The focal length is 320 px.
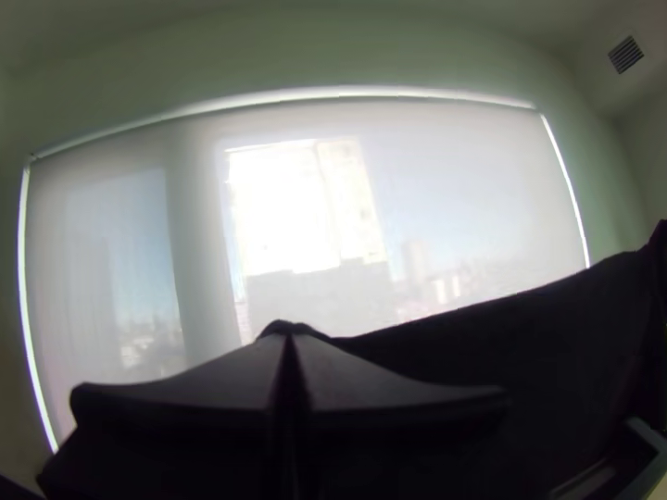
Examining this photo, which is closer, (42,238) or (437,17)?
(42,238)

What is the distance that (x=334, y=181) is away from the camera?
794 millimetres

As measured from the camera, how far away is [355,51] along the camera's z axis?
2.852 feet

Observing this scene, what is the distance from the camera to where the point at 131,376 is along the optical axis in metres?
0.607

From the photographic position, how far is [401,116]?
877 mm

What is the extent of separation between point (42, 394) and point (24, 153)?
2.507 ft

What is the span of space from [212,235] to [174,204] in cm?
13.1

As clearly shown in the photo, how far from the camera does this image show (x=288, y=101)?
817mm

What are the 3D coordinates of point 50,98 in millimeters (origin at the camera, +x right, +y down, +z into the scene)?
(-916, -528, 657)

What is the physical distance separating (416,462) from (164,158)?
33.93 inches

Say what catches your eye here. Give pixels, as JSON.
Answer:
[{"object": "t-shirt", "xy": [569, 334]}]

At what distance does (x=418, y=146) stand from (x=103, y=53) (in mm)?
1073

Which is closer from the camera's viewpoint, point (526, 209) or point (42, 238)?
point (42, 238)

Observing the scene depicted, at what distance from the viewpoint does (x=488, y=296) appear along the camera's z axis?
825 millimetres

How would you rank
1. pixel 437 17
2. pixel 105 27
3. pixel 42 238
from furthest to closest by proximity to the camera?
pixel 437 17 → pixel 105 27 → pixel 42 238

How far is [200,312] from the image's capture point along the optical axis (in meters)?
0.674

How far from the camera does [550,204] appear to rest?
3.140 ft

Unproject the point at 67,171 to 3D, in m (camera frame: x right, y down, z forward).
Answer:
(-0.750, -0.235, 0.659)
